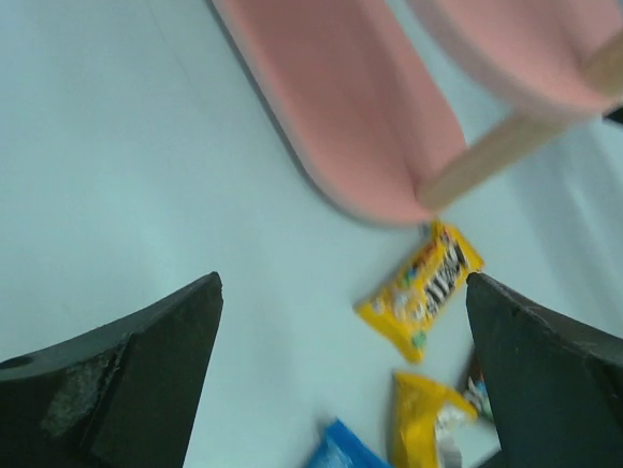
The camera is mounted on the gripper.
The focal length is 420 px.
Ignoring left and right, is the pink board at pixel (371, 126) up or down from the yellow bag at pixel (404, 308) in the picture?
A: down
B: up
B
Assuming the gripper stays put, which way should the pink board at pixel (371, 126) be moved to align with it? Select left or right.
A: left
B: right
A
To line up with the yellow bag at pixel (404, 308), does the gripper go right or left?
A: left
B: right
B
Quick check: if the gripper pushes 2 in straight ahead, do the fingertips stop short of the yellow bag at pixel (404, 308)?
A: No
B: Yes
B
